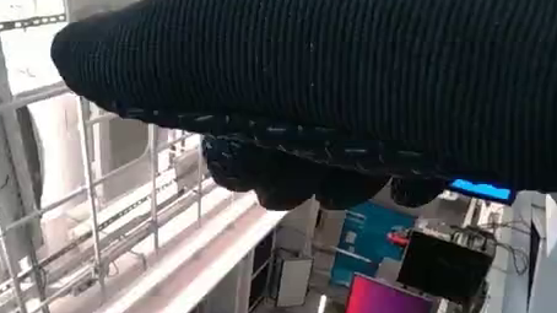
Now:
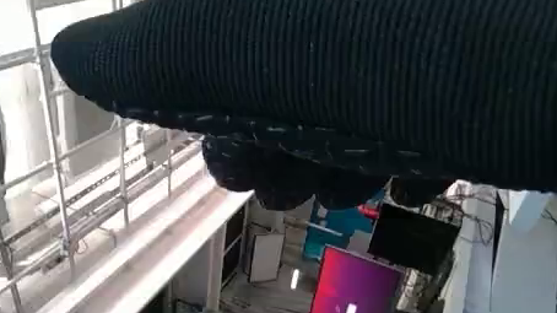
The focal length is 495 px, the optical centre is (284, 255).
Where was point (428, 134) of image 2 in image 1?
on the gripper
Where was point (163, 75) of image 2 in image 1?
on the gripper
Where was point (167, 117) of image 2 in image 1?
on the gripper
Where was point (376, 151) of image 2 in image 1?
on the gripper
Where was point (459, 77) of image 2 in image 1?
on the gripper
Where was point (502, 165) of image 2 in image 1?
on the gripper
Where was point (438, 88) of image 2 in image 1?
on the gripper
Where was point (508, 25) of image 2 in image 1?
on the gripper
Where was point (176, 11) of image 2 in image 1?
on the gripper
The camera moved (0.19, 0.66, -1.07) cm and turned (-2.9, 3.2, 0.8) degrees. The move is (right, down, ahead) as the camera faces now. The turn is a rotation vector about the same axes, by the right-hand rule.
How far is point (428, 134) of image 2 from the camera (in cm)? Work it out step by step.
Match in image 1: it moves with the camera, so can't triangulate
Estimated depth: about 6.3 cm
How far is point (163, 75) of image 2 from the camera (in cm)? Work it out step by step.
Match in image 1: it moves with the camera, so can't triangulate
Estimated depth: about 7.4 cm
